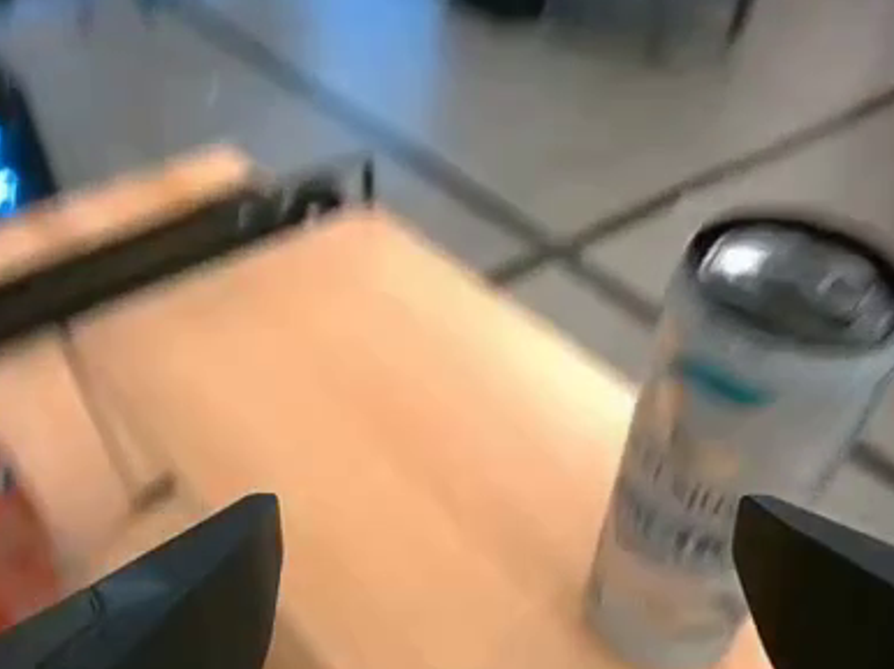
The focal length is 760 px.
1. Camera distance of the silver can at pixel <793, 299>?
about 17.8 centimetres
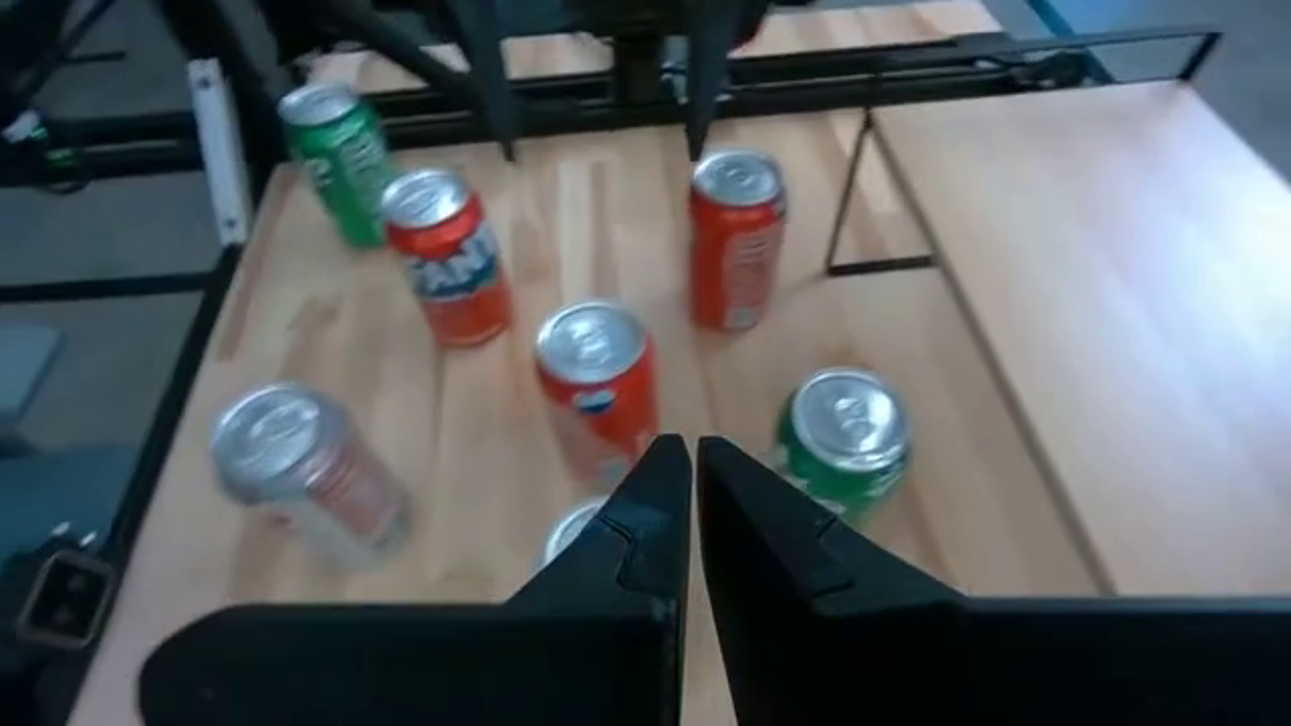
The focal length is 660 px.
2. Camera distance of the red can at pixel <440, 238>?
about 40.4 centimetres
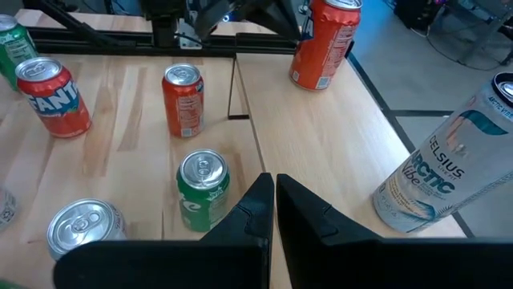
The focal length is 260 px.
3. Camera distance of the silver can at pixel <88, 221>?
about 24.6 centimetres
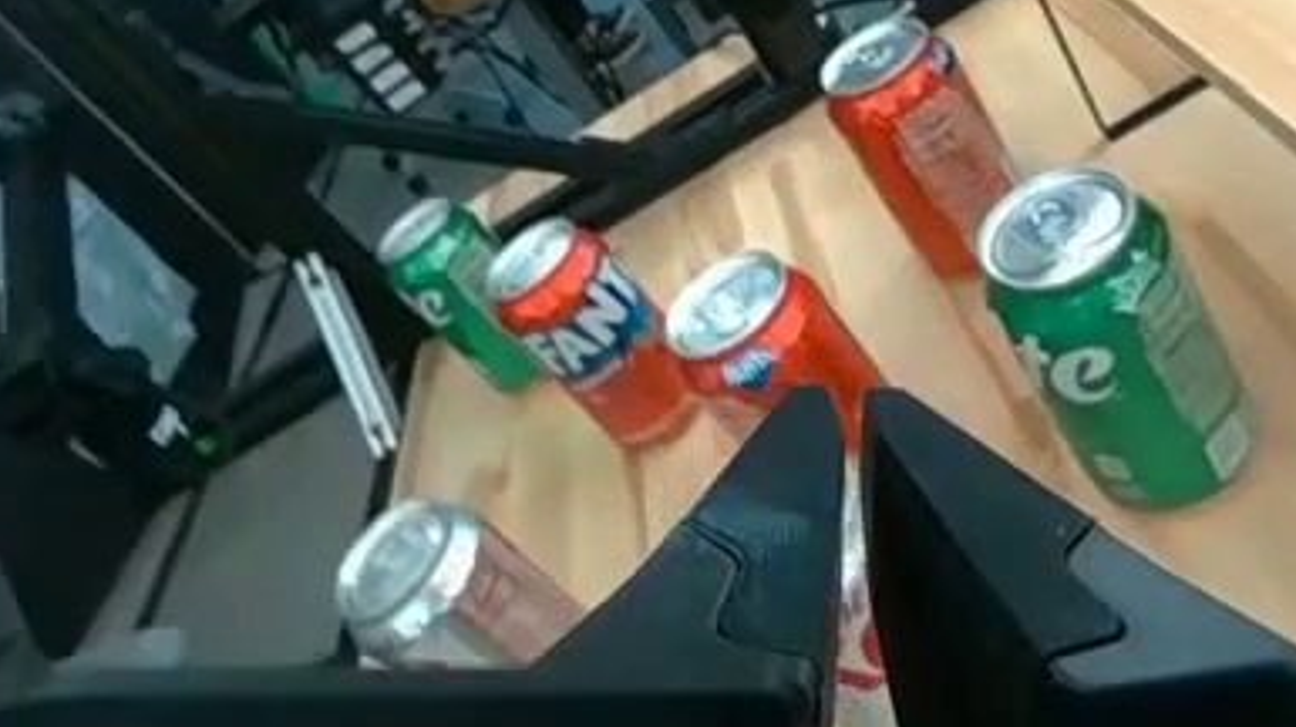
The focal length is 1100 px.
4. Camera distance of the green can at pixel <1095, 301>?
about 29.5 centimetres
